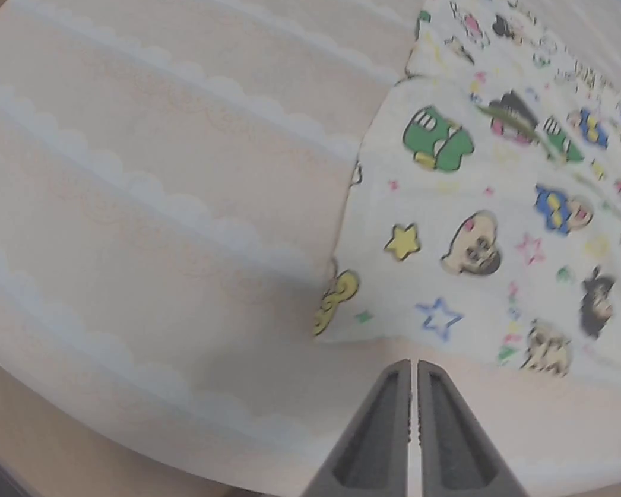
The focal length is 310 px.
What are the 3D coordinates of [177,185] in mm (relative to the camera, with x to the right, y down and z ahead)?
(-72, -31, 165)

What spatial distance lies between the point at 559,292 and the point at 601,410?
0.362 feet

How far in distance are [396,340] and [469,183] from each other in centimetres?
10.9

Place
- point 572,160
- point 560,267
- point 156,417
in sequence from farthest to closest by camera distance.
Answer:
point 572,160 > point 560,267 > point 156,417

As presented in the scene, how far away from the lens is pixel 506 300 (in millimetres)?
157

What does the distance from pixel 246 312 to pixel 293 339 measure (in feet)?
0.085

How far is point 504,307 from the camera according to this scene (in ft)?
0.514

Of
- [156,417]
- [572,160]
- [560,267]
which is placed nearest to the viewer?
[156,417]

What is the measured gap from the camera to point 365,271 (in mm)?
160

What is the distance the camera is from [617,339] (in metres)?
0.155

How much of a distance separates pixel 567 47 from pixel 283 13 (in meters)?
0.384

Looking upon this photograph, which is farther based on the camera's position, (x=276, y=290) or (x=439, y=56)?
(x=439, y=56)

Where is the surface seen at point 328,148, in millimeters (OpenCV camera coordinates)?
(9, -59, 181)

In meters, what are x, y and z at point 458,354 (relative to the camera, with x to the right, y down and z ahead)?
(0.079, 0.062, 0.156)

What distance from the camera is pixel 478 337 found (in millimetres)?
156

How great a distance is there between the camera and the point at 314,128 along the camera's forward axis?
184 millimetres

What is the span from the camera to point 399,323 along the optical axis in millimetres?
157

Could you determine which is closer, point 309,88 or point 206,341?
point 206,341

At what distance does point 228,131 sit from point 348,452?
16.8 cm

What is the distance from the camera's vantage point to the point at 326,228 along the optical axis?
168mm

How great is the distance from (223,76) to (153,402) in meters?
0.184

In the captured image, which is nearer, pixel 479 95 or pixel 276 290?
pixel 276 290

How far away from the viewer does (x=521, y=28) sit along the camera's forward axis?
24.9 cm
